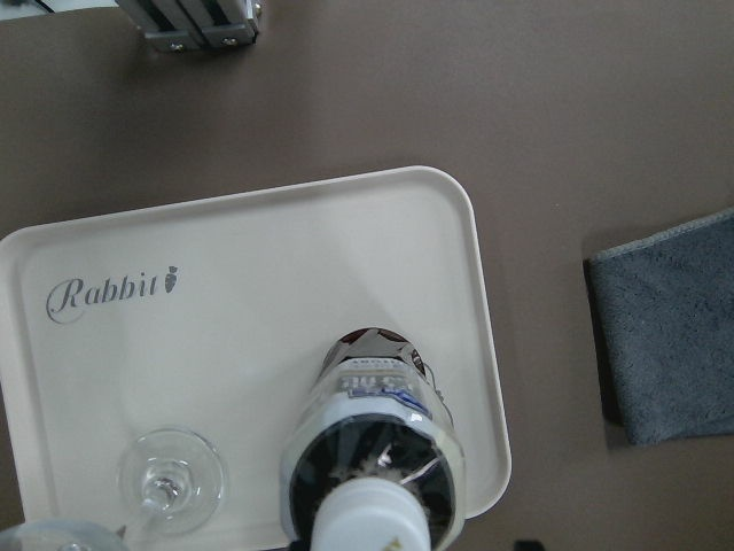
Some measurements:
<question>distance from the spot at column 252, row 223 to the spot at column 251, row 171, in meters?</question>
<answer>0.033</answer>
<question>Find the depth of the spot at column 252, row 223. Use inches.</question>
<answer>13.2</answer>
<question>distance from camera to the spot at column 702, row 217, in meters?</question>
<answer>0.333</answer>
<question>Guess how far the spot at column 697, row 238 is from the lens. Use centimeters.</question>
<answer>32.7</answer>
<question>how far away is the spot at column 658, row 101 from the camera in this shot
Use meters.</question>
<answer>0.333</answer>
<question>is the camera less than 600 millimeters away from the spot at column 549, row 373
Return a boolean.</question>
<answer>True</answer>
